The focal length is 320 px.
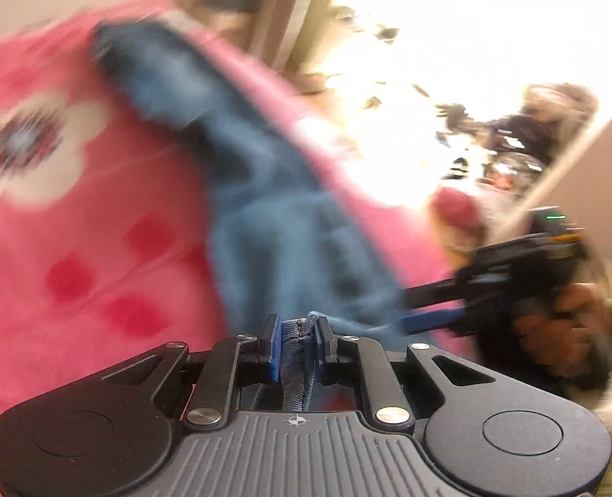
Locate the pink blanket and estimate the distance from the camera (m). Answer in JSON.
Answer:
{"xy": [54, 233], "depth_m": 0.225}

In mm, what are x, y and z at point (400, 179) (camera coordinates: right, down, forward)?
(475, -347, 1534)

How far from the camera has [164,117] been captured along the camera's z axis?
34.9 cm

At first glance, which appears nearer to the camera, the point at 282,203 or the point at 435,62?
the point at 282,203

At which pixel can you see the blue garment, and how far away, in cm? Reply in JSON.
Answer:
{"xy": [280, 207], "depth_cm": 34.6}

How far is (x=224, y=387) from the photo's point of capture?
2.77 inches

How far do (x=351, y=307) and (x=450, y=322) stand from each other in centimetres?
9.8

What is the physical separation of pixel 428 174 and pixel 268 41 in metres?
1.154

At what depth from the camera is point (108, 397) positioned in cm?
5.9

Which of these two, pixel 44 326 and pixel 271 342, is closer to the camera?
pixel 271 342

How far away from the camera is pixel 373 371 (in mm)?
81

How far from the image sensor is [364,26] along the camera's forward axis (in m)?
1.506

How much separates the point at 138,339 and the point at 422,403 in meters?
0.213

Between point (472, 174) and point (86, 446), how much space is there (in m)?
1.887

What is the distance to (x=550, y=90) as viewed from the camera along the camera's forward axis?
1.036 meters

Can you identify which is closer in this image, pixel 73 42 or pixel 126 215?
pixel 126 215

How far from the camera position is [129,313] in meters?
0.223

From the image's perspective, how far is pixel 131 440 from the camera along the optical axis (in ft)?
0.155

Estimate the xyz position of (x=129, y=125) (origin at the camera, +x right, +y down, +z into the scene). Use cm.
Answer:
(-22.4, -15.8, 34.1)
